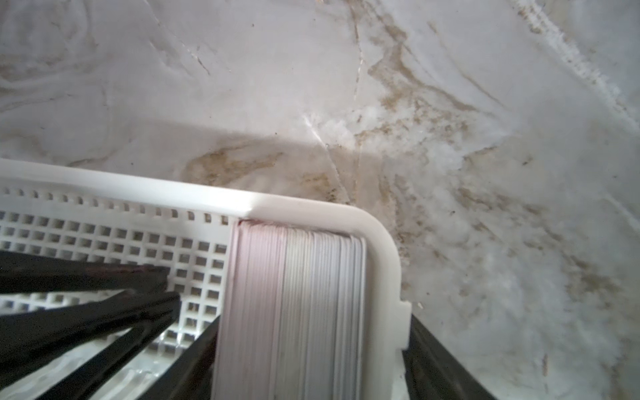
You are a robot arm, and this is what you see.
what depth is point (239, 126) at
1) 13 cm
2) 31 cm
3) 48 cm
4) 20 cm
1
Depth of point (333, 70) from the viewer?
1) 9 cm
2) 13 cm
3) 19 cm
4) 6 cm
2
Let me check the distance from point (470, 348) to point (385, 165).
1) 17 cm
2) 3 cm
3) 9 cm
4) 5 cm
3
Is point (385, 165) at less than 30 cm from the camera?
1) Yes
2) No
1
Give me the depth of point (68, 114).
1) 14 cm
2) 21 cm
1
